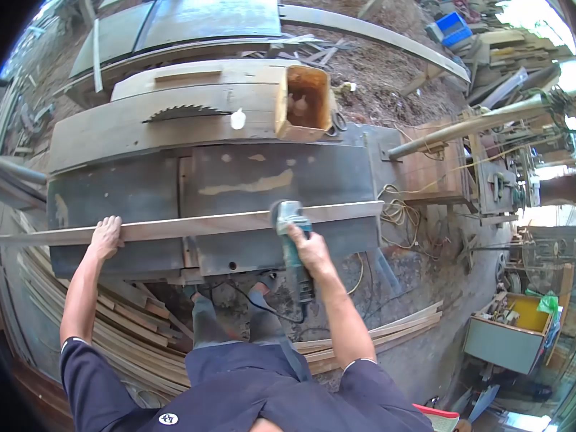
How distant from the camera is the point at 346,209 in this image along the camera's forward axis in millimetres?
693

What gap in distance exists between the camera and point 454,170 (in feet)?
4.17

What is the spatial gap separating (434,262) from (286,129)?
2028 millimetres

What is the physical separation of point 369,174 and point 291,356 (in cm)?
62.8

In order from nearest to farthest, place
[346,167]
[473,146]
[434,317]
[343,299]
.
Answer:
[343,299] → [346,167] → [473,146] → [434,317]

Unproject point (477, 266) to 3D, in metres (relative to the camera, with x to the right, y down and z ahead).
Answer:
(2.458, 0.682, 2.057)

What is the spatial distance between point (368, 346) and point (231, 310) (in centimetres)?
112.2

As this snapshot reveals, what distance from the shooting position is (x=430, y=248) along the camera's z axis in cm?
175.5

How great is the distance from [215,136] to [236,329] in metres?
1.20

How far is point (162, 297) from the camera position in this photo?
128.0 centimetres

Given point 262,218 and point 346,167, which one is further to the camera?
point 346,167

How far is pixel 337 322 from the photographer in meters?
0.42

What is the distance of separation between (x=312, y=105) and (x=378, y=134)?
4.530ft

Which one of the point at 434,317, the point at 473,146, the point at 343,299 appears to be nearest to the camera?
the point at 343,299

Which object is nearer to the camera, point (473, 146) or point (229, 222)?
point (229, 222)

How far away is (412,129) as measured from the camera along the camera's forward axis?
1640 millimetres

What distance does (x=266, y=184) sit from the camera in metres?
0.63

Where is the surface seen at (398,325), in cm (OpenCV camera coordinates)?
(96.7, 99.3, 163.7)

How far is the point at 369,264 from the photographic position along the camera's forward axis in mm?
1583

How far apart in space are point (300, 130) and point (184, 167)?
333 millimetres

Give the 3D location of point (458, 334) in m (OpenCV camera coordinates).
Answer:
(2.140, 1.561, 1.900)

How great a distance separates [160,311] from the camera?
1111 mm

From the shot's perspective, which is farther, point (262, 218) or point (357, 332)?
point (262, 218)
